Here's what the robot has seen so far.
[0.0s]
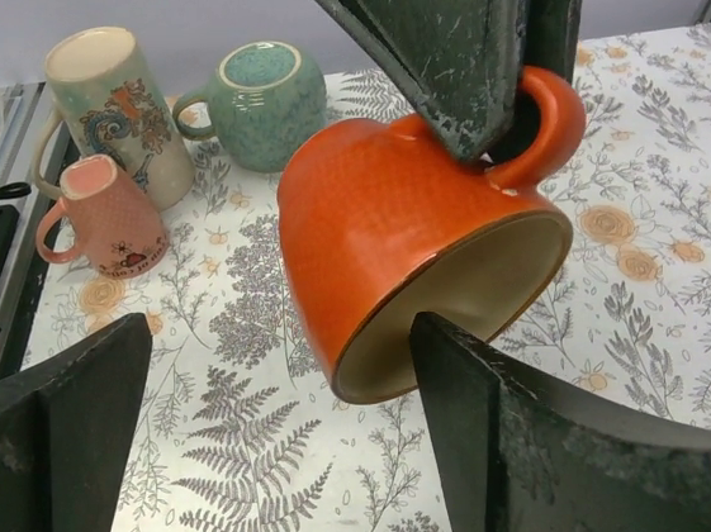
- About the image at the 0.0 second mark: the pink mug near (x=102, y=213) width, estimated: 93 mm
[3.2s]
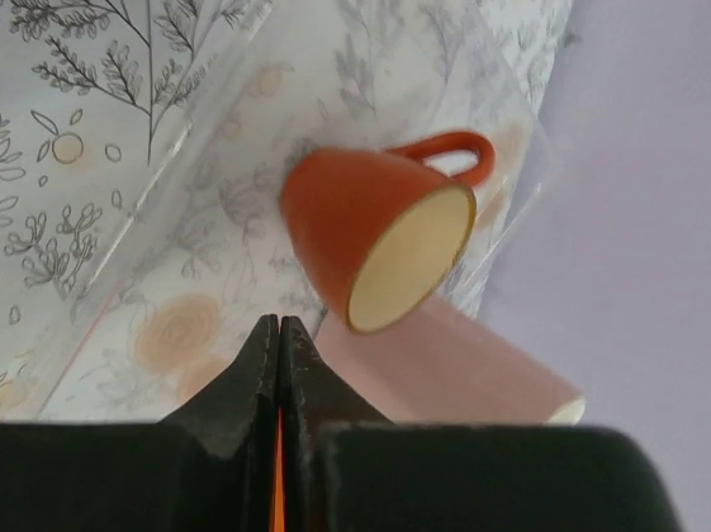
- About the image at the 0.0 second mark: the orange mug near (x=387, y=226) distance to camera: 108 mm
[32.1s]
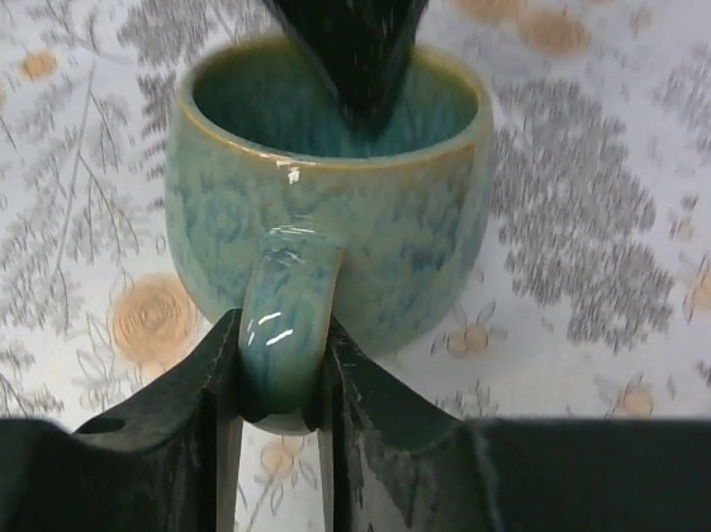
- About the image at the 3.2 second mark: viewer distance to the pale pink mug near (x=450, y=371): 230 mm
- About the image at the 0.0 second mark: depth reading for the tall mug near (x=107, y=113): 415 mm
